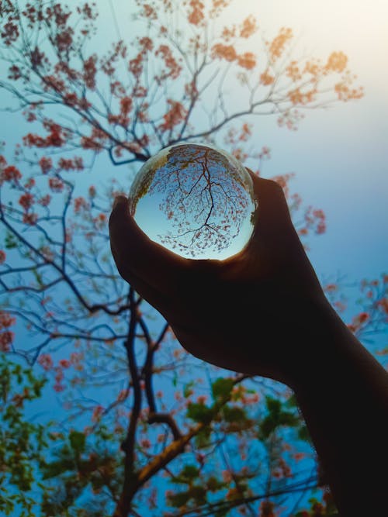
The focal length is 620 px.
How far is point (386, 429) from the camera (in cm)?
29.7
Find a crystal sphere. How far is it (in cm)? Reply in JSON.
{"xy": [195, 201], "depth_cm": 38.5}
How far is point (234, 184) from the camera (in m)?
0.400
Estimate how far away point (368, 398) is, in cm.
30.8
